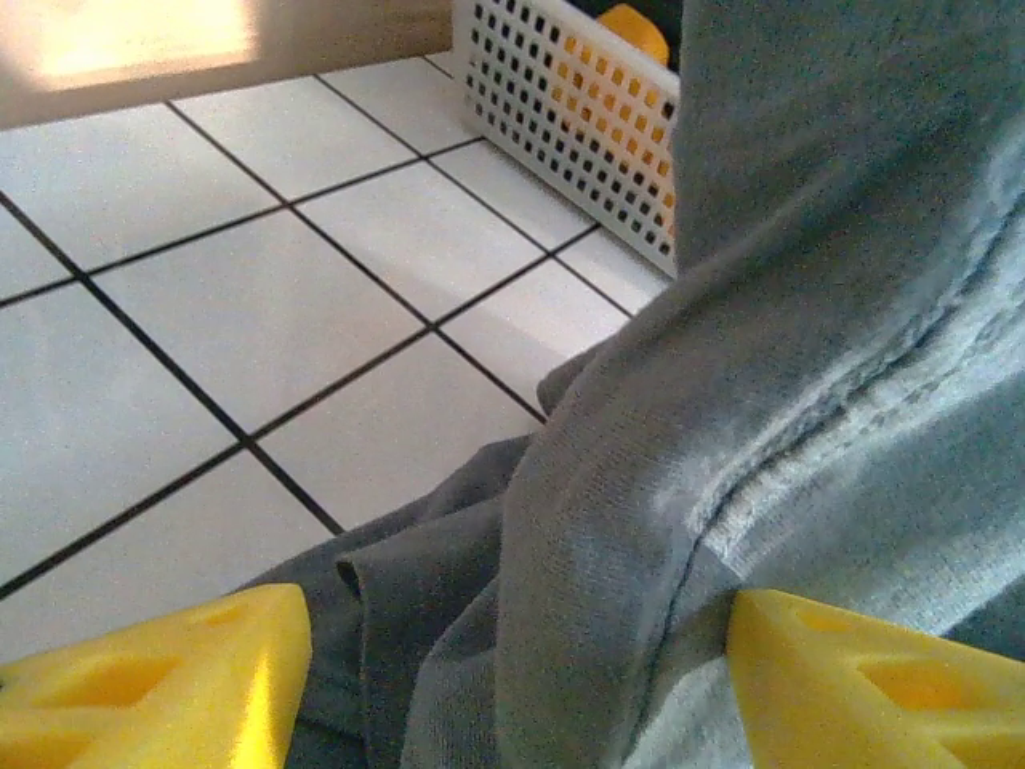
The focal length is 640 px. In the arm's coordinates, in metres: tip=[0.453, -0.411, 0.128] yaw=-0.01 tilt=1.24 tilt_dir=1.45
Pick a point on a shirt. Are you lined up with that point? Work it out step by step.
Shirt: at (769, 369)
Spot straight below the gripper: (519, 619)
Offset right in the image ≈ 0.015 m
Offset up in the image ≈ 0.011 m
Image right, in the arm's axes = (cos(yaw), sin(yaw)) = (cos(-0.01), sin(-0.01)) = (1.000, -0.010)
Image up, in the arm's axes = (-sin(yaw), cos(yaw)) = (0.010, 1.000)
Move = offset right × image right + offset up × image up = 0.015 × (1.000, -0.010) + 0.011 × (0.010, 1.000) = (0.015, 0.011) m
Goal = tip + move = (0.453, -0.411) + (0.015, 0.011) = (0.468, -0.400) m
Length of the move = √(0.015² + 0.011²) = 0.019 m
Lined up (within 0.02 m)? 0.019 < 0.02, so yes
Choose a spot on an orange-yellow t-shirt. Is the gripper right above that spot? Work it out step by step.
Orange-yellow t-shirt: at (633, 32)
Spot straight below the gripper: (519, 619)
Offset right in the image ≈ 0.058 m
Offset up in the image ≈ 0.295 m
Image right, in the arm's axes = (cos(yaw), sin(yaw)) = (cos(-0.01), sin(-0.01)) = (1.000, -0.010)
Image up, in the arm's axes = (-sin(yaw), cos(yaw)) = (0.010, 1.000)
Move = offset right × image right + offset up × image up = 0.058 × (1.000, -0.010) + 0.295 × (0.010, 1.000) = (0.061, 0.294) m
Goal = tip + move = (0.453, -0.411) + (0.061, 0.294) = (0.514, -0.117) m
Length of the move = √(0.061² + 0.294²) = 0.300 m
Lined up (within 0.02 m)? 0.300 ≥ 0.02, so no
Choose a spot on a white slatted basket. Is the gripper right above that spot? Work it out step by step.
White slatted basket: at (561, 112)
Spot straight below the gripper: (519, 619)
Offset right in the image ≈ 0.043 m
Offset up in the image ≈ 0.312 m
Image right, in the arm's axes = (cos(yaw), sin(yaw)) = (cos(-0.01), sin(-0.01)) = (1.000, -0.010)
Image up, in the arm's axes = (-sin(yaw), cos(yaw)) = (0.010, 1.000)
Move = offset right × image right + offset up × image up = 0.043 × (1.000, -0.010) + 0.312 × (0.010, 1.000) = (0.046, 0.312) m
Goal = tip + move = (0.453, -0.411) + (0.046, 0.312) = (0.499, -0.099) m
Length of the move = √(0.046² + 0.312²) = 0.315 m
Lined up (within 0.02 m)? 0.315 ≥ 0.02, so no
